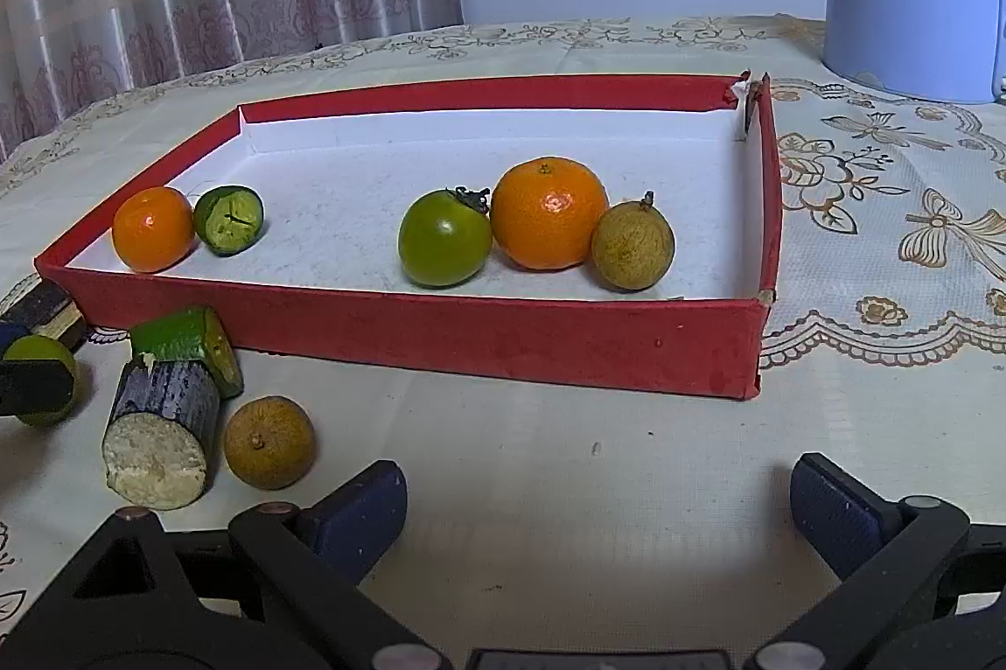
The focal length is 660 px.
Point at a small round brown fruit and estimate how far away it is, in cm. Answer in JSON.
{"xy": [632, 245], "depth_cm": 20.7}
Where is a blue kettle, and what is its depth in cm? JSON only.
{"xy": [928, 11], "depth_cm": 36.3}
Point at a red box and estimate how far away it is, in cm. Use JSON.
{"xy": [335, 165], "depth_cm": 32.5}
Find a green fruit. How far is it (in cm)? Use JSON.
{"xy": [447, 237], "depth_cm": 21.3}
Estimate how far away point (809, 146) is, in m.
0.321
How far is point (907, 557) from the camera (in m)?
0.073
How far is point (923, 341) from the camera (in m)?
0.193
